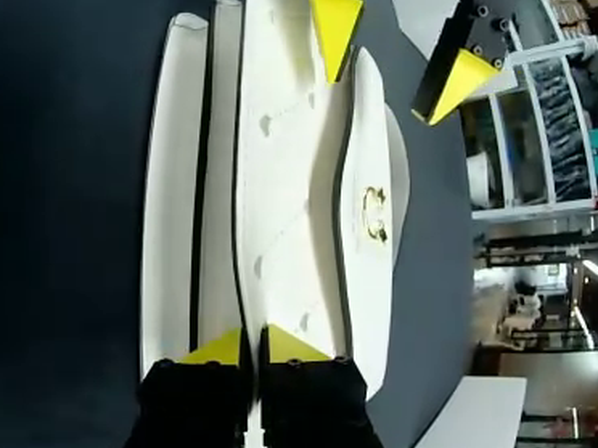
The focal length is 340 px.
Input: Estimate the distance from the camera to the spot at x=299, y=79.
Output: Looks like 0.137 m.
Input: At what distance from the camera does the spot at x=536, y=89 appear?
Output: 1.950 m, roughly.
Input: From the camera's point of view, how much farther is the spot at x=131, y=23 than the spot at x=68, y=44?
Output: Estimated 0.022 m.
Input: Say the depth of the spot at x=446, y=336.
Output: Around 0.474 m.
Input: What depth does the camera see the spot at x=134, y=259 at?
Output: Somewhere near 0.128 m.
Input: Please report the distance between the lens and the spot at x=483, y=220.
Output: That's 2.227 m.
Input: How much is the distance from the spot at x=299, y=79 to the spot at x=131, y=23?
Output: About 0.086 m.
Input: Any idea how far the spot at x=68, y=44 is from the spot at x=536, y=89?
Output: Close to 2.796 m.
